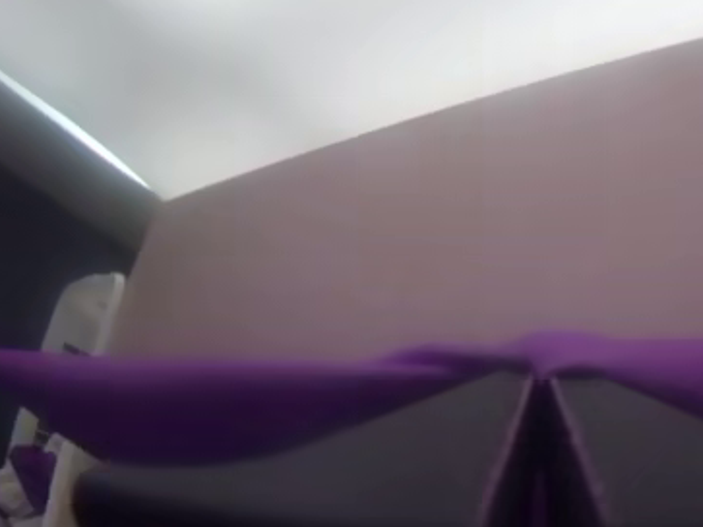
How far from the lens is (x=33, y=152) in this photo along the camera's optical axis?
1.538m

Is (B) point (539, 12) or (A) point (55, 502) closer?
(B) point (539, 12)

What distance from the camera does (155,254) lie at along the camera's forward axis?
908 mm

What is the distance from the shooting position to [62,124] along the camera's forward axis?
1247 mm

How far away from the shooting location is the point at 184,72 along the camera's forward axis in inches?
34.66

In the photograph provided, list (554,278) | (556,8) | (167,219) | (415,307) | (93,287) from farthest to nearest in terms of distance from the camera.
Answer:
1. (93,287)
2. (167,219)
3. (556,8)
4. (415,307)
5. (554,278)

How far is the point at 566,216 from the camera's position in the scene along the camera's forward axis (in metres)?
0.395

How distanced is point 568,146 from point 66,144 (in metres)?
1.226

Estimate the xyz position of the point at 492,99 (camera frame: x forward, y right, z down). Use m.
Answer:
(0.504, 0.109, -0.129)

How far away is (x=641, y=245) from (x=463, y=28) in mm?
358

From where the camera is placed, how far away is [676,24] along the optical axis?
0.505m

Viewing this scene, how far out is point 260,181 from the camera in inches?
29.59

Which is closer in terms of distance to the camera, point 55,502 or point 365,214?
point 365,214

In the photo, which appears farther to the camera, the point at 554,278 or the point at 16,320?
the point at 16,320

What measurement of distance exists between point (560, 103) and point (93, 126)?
962 mm

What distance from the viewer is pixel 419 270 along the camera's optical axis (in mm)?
477

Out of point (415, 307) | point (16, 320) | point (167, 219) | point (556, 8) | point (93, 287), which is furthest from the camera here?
point (16, 320)

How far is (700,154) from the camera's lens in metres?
0.338

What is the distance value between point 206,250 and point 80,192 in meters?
1.139

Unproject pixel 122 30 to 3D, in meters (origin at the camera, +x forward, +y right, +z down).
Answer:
(0.843, -0.331, -0.303)

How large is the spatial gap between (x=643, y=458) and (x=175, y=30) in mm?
850

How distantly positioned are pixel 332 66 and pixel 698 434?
0.740 m

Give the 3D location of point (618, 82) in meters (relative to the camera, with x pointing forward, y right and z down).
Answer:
(0.413, 0.178, -0.124)
